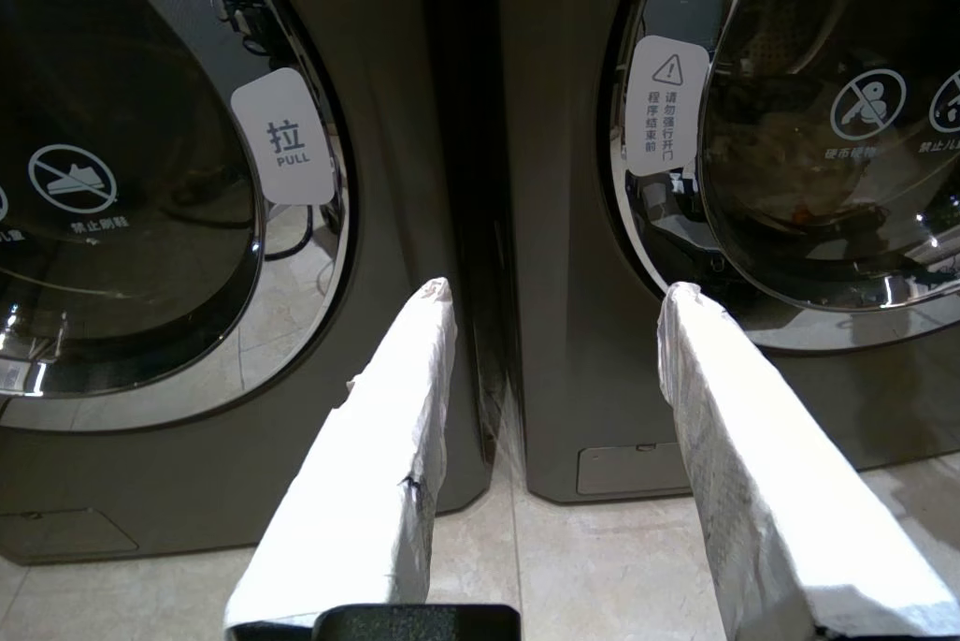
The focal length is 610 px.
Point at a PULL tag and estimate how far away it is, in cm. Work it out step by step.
Location: (287, 136)
Opposite edges: (262, 75), (309, 205)
Apparent span = sqrt((309 - 262)^2 + (205 - 75)^2) = 138 px
True span: about 9.4 cm
Distance = focal length * true span / apparent span = 610 * 9.4 / 138 = 41.6 cm
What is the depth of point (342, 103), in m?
0.415
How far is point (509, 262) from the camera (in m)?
0.571
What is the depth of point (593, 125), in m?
0.437
